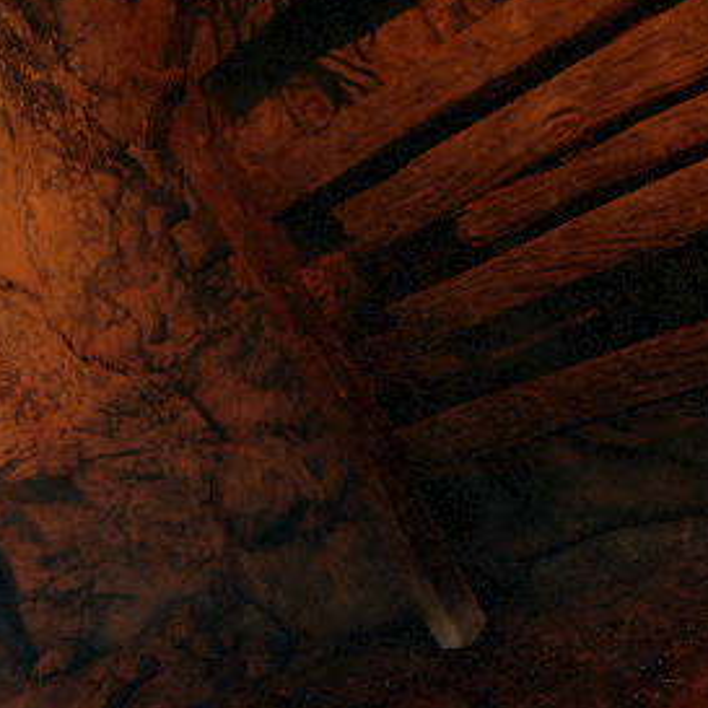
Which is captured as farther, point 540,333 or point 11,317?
point 11,317

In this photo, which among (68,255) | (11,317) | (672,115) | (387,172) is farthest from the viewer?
(11,317)

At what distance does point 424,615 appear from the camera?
397 cm

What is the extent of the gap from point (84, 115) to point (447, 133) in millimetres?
2085

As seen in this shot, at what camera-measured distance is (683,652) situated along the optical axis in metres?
3.16

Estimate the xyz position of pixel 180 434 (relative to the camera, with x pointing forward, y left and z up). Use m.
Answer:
(5.15, 1.12, -0.52)

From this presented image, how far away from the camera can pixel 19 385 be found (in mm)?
5637

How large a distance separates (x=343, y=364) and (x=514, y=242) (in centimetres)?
95

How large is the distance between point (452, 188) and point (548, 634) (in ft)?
6.41

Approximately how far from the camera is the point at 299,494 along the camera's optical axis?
4772 mm

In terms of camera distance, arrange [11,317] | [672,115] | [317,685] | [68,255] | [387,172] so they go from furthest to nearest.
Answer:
[11,317] > [68,255] > [317,685] > [387,172] > [672,115]

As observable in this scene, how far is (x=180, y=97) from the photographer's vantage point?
11.7ft

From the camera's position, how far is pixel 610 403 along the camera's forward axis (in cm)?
345

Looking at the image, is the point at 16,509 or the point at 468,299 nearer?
the point at 468,299

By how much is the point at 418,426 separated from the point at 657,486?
1169mm

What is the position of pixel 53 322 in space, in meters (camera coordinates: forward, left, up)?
(5.09, 1.94, 0.19)

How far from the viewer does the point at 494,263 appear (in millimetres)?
3460

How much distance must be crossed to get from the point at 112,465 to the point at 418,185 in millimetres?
3269

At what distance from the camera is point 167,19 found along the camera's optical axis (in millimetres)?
3261

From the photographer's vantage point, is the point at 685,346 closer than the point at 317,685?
Yes

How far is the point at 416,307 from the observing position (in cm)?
366

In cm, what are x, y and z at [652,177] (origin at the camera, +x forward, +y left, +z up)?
(349, -112, 67)

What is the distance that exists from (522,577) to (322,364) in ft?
5.17
